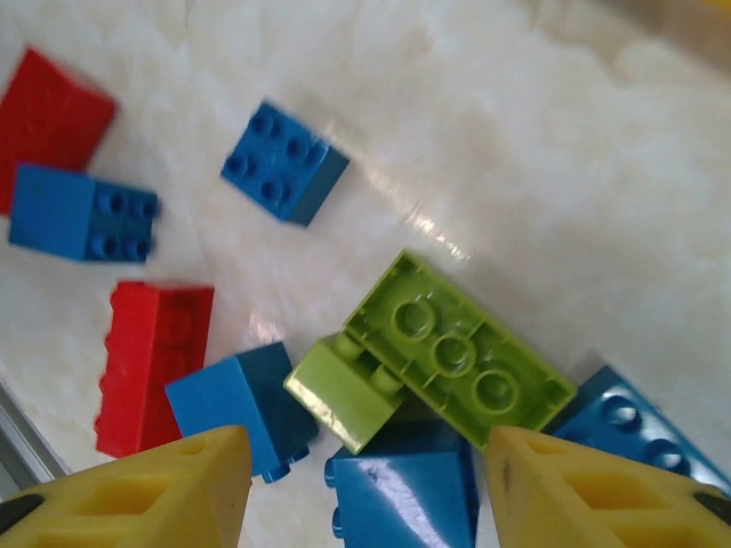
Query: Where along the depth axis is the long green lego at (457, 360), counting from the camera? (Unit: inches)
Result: ~5.4 in
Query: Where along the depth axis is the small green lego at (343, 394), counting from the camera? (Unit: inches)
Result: ~5.3 in
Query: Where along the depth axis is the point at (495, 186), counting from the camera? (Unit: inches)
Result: ~6.0 in
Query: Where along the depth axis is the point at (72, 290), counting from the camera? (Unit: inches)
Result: ~8.0 in
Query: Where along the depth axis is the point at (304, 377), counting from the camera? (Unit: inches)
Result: ~5.4 in
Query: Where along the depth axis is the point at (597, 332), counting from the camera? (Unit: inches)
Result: ~5.6 in
